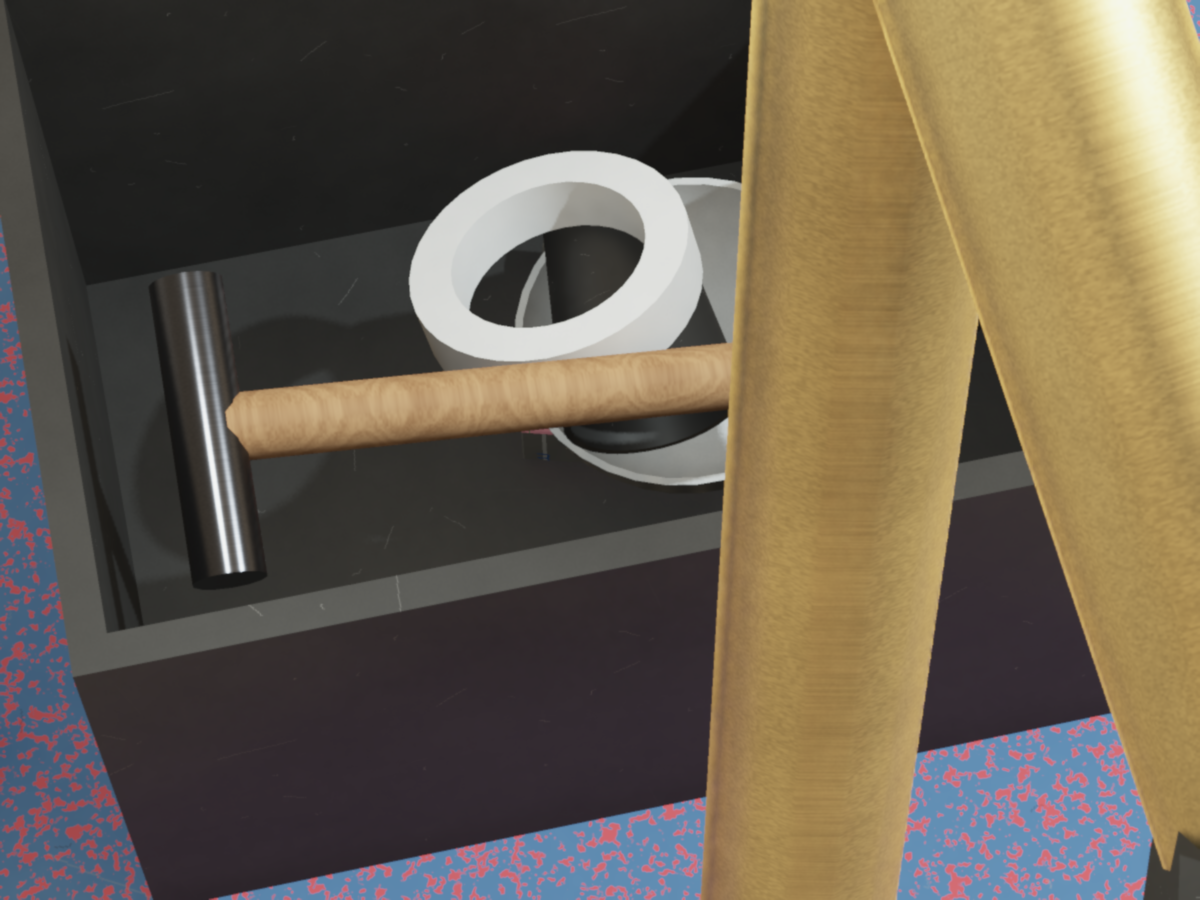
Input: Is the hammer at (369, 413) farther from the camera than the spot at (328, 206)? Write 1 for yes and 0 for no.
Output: 0
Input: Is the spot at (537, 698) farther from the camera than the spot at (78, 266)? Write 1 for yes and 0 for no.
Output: 0
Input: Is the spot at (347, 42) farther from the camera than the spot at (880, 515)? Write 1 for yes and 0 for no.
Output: 1
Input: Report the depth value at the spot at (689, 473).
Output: Close to 139 cm.
